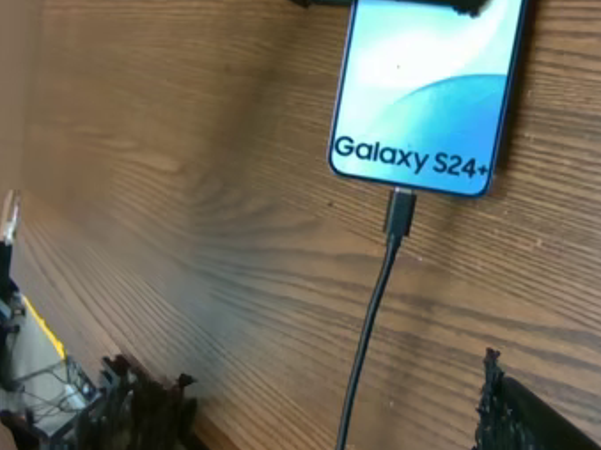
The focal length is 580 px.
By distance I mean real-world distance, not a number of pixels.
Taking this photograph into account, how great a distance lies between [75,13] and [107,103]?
176 mm

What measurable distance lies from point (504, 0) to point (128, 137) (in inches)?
17.06

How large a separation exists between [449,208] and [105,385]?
1.343ft

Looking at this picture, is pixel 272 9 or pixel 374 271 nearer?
pixel 374 271

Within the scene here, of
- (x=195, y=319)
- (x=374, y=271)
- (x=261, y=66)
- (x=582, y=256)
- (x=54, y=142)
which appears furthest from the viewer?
(x=54, y=142)

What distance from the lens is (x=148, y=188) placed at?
55.4cm

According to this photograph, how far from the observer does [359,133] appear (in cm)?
26.1

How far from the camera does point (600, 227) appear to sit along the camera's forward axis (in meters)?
0.237

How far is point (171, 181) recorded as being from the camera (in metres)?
0.521

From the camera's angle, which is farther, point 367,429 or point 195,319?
point 195,319

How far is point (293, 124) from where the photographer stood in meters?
0.392

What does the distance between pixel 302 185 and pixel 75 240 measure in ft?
1.329

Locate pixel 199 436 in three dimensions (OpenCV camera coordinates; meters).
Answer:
(-0.080, 0.168, 0.472)

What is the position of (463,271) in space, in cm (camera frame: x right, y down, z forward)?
(8.3, 2.4, 28.8)

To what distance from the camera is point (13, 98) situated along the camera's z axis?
2.742ft

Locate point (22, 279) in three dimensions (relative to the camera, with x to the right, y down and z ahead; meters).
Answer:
(-0.394, 0.076, 0.841)

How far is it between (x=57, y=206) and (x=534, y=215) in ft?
2.079

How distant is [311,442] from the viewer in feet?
1.220

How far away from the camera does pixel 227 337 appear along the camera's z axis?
0.445 meters

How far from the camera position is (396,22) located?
0.838ft

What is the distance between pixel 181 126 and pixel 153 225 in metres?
0.099

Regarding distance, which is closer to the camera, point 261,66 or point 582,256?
point 582,256

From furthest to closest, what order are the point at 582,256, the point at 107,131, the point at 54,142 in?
1. the point at 54,142
2. the point at 107,131
3. the point at 582,256
